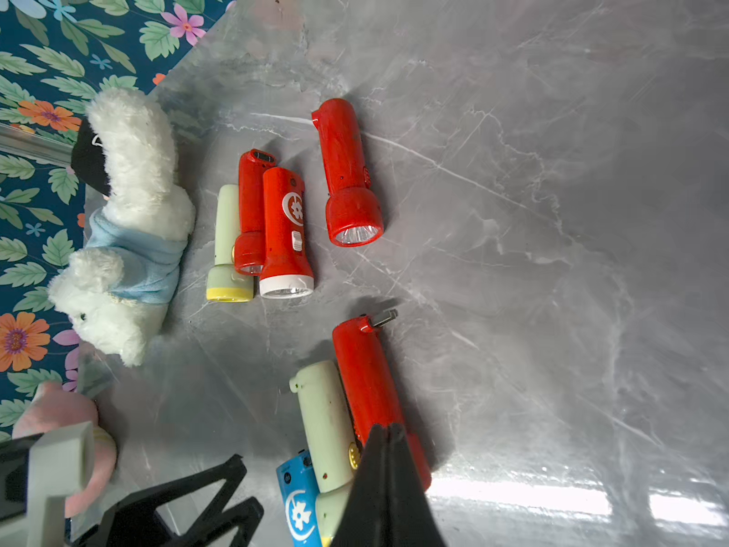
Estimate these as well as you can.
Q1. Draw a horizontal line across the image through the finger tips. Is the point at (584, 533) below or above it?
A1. Below

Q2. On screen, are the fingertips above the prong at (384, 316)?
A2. No

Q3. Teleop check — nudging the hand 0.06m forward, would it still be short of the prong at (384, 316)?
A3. Yes

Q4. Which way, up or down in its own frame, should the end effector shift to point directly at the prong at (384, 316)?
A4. Down

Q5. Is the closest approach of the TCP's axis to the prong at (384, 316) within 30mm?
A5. No

